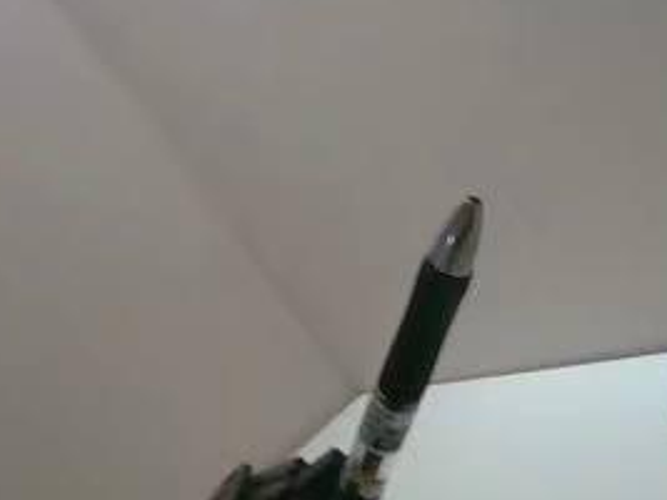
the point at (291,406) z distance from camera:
1.035 meters
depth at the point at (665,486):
0.467 meters
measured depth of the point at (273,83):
0.810 meters
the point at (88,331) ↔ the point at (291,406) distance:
0.218 meters
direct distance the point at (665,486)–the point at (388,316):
0.460 meters
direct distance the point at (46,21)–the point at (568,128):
0.575 meters
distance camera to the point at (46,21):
0.973 meters
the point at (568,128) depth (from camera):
0.576 meters
